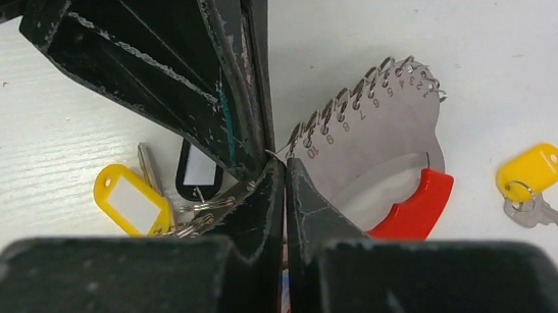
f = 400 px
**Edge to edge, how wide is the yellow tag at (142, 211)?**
22 millimetres

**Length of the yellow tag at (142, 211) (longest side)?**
42 millimetres

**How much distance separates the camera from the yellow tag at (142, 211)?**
186 millimetres

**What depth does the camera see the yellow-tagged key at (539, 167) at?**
223 millimetres

